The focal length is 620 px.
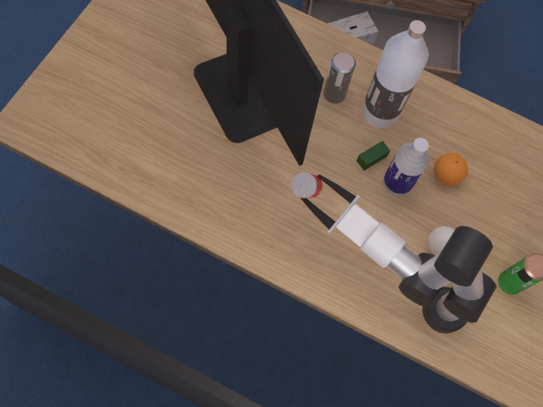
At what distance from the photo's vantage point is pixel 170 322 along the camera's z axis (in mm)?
1940

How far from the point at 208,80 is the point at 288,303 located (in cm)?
84.9

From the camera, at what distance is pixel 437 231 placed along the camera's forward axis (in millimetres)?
1264

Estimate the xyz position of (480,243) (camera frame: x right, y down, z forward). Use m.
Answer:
(0.337, 0.065, 0.987)

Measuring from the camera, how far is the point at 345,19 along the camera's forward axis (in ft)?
7.15

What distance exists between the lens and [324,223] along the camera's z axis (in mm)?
1147

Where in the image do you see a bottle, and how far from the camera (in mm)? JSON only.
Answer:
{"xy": [406, 167], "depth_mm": 1226}

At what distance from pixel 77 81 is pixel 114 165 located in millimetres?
227

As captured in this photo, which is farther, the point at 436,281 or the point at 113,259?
the point at 113,259

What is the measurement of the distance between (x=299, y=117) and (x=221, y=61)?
39.9 centimetres

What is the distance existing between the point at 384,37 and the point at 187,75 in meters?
1.06

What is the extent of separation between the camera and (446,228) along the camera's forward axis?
4.145ft

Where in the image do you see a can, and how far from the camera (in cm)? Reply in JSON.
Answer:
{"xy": [524, 274], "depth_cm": 117.2}

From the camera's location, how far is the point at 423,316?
49.14 inches

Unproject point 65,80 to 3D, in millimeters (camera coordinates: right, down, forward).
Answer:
(-461, -277, 1404)

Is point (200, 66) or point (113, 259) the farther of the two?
point (113, 259)

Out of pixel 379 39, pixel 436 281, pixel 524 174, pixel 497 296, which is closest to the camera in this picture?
pixel 436 281

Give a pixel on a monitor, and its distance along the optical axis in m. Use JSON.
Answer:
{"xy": [270, 71], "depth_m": 1.159}

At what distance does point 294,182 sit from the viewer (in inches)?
43.44

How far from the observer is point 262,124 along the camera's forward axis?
1.38 metres
